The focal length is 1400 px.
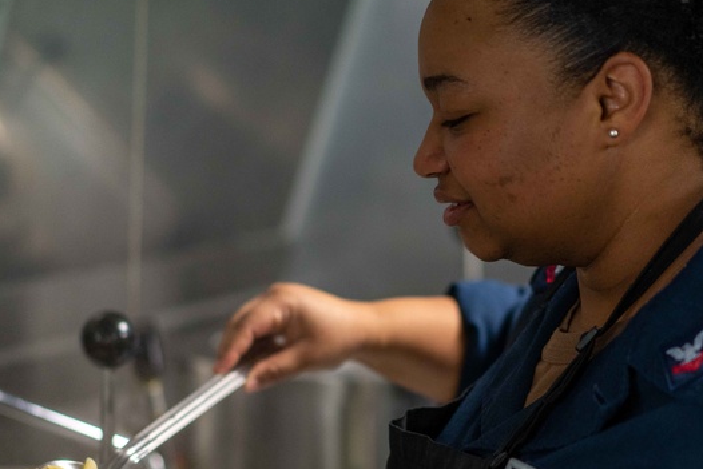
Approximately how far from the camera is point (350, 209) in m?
2.47

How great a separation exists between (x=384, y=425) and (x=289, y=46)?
2.45ft

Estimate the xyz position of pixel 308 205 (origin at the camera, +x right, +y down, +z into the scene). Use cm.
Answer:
(-8, -5, 253)

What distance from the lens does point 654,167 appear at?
921mm

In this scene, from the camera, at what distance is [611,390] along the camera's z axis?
880 millimetres

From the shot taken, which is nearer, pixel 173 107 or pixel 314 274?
pixel 173 107

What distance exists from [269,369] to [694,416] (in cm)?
63

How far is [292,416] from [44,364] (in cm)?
34

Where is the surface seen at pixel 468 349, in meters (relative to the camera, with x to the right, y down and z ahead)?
(0.12, 0.12, 1.44)

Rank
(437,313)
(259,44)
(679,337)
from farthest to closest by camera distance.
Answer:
(259,44) > (437,313) > (679,337)

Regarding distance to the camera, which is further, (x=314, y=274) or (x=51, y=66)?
(x=314, y=274)

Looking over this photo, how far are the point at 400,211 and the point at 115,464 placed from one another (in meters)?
1.36

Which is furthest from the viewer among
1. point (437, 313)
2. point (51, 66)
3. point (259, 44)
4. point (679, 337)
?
point (259, 44)

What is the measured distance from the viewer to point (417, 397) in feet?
5.88

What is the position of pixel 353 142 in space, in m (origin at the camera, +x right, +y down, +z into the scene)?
(0.00, -0.16, 2.46)

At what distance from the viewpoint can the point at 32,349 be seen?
186 cm

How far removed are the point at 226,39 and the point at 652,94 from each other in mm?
1288

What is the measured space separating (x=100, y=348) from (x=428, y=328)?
1.07 feet

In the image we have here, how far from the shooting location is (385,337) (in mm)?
1422

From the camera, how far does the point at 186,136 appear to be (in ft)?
6.95

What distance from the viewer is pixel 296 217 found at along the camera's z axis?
8.29 ft

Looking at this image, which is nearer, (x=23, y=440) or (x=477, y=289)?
(x=477, y=289)

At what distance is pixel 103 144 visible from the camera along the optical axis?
1.94 metres
